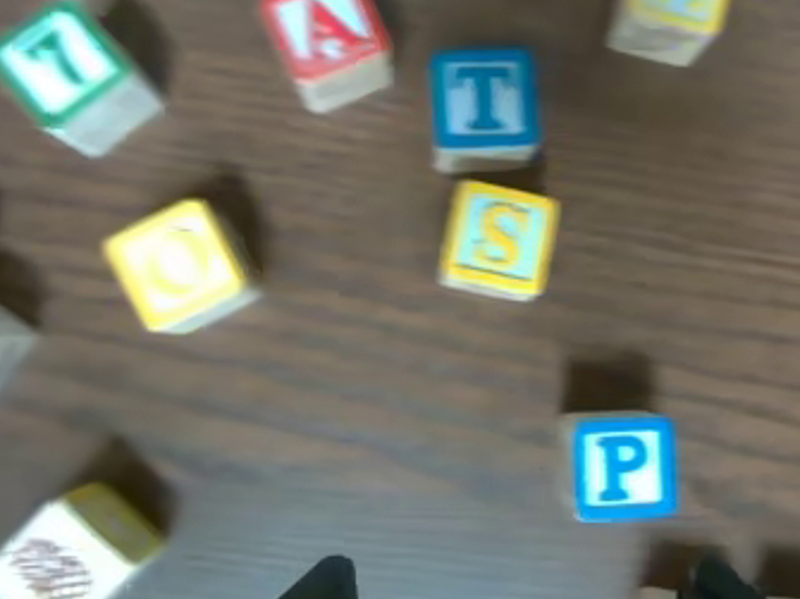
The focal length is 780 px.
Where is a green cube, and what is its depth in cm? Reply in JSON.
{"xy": [82, 89], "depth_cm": 22.2}
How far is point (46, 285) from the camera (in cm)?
24.8
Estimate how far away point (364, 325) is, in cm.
25.7
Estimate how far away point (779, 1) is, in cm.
27.7
